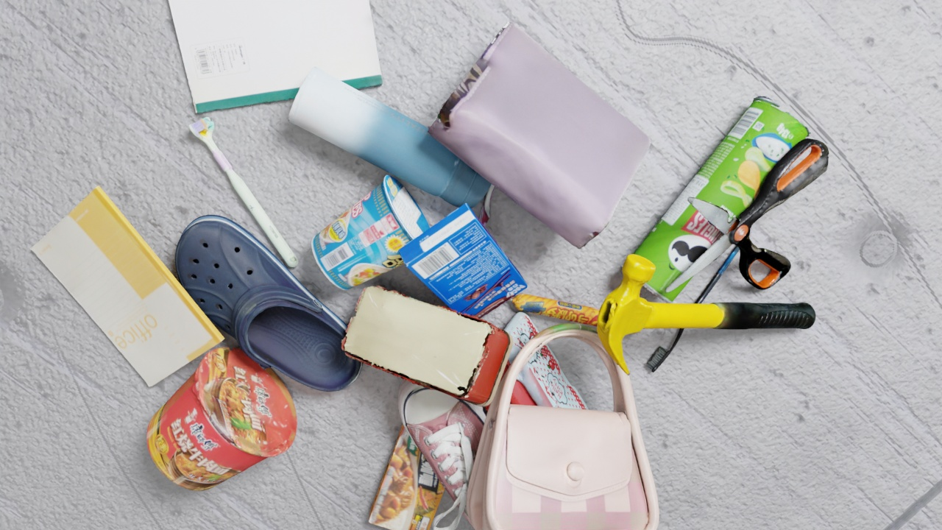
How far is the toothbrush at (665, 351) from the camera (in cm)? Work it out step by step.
Edge pixels: (739, 252), (649, 369)
True size parallel to the image plane ≈ 17.5 cm
Apparent size = √((739 - 649)² + (369 - 252)²) = 148 px
Focal length ≈ 680 px
Distance from the camera = focal length × true size / apparent size = 680 × 17.5 / 148 = 80.4 cm
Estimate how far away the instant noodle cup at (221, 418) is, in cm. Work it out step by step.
Edge pixels: (271, 370), (174, 483)
True size parallel to the image plane ≈ 16.8 cm
Apparent size = √((271 - 174)² + (483 - 370)²) = 149 px
Distance from the camera = focal length × true size / apparent size = 680 × 16.8 / 149 = 76.7 cm
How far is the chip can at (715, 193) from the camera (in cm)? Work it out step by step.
Edge pixels: (788, 113), (646, 287)
True size parallel to the image plane ≈ 24.6 cm
Apparent size = √((788 - 646)² + (287 - 113)²) = 225 px
Distance from the camera = focal length × true size / apparent size = 680 × 24.6 / 225 = 74.3 cm
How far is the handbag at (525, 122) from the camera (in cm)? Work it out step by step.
Edge pixels: (467, 74), (621, 197)
True size parallel to the image plane ≈ 20.1 cm
Apparent size = √((621 - 467)² + (197 - 74)²) = 197 px
Distance from the camera = focal length × true size / apparent size = 680 × 20.1 / 197 = 69.4 cm
